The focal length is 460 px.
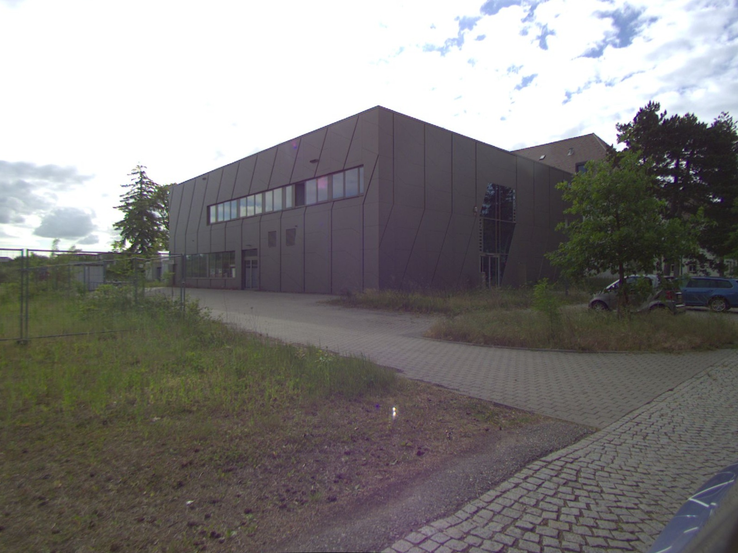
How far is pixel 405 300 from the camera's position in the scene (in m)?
17.7

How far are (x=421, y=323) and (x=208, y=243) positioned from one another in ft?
100

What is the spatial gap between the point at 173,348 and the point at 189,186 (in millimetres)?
37120

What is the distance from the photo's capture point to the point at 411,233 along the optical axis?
26.3m

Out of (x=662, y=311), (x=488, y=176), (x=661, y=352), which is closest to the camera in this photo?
(x=661, y=352)

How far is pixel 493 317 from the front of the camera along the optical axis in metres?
11.0

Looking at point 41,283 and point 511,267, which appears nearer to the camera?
point 41,283

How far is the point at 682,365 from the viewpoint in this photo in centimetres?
803

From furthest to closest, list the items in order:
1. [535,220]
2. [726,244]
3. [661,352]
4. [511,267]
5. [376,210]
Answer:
[726,244] > [535,220] > [511,267] > [376,210] > [661,352]

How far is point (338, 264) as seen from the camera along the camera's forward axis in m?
26.7

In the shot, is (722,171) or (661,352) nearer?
(661,352)

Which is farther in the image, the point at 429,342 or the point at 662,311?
the point at 662,311

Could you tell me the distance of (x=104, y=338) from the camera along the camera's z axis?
9.21 metres

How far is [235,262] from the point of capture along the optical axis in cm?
3534

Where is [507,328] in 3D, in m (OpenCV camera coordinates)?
(2.99, 1.09, 10.26)

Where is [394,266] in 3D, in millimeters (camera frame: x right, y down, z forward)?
(1364, -528, 25205)

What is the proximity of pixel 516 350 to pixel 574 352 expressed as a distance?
3.65 ft

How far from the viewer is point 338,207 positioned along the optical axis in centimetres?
2667

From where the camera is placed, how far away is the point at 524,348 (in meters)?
9.39

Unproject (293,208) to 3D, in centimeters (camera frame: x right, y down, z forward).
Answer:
(-505, -433, 2992)

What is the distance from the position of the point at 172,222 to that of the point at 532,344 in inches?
1654

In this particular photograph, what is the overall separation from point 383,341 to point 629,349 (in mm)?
4858

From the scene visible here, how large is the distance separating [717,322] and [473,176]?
21106 mm
